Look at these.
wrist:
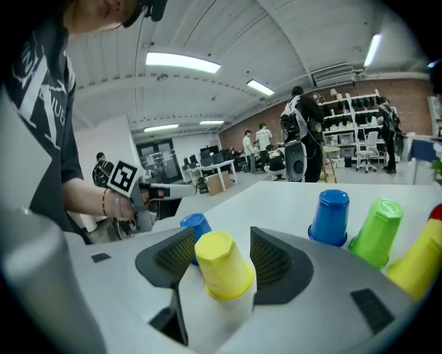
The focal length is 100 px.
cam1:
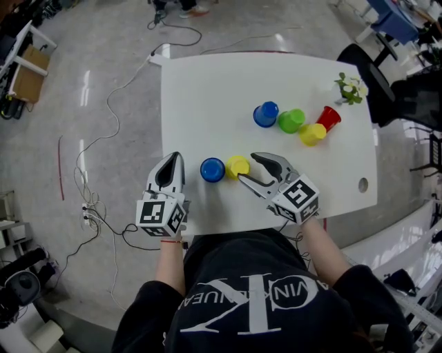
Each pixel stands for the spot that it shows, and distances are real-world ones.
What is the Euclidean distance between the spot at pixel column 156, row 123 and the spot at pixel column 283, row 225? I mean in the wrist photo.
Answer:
436 cm
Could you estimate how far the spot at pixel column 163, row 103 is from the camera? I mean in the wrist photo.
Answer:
243 cm
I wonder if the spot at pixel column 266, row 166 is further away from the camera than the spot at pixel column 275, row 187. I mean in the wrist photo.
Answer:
yes
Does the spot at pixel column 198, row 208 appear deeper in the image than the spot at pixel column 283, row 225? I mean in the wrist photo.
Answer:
yes
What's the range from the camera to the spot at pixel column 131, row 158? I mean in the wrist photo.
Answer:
221 cm
